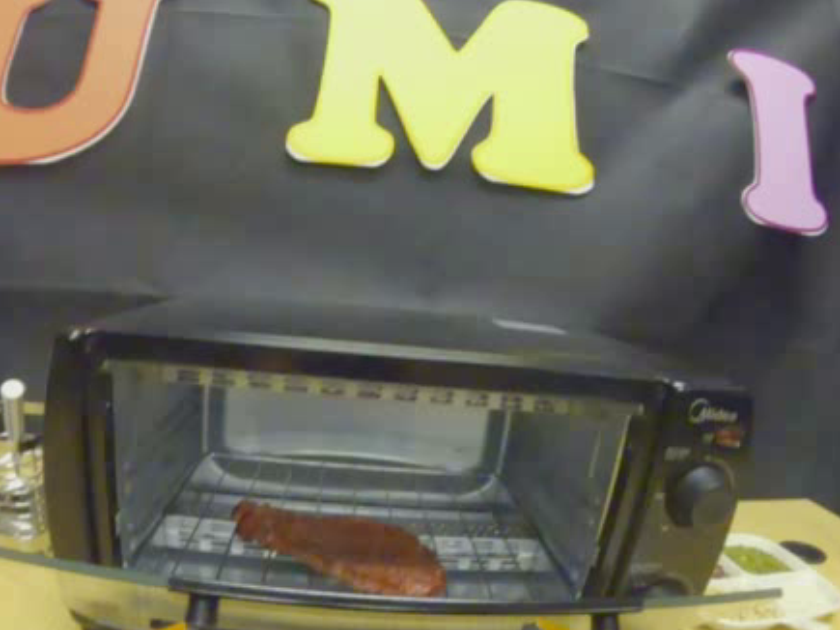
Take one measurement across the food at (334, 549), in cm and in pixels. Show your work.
Real span ≈ 12.2 cm
Edges: (235, 533), (443, 567)
Span in the image = √((443 − 235)² + (567 − 533)²) = 211 px
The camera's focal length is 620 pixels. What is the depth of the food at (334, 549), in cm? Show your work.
Depth = focal length × real span ÷ span in the image = 620 × 12.2 ÷ 211 = 35.8 cm
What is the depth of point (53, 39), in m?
0.548
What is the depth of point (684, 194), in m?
0.665
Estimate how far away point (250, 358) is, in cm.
26.9
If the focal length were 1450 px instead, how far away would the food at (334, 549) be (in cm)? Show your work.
Depth = focal length × real span ÷ span in the image = 1450 × 12.2 ÷ 211 = 83.8 cm
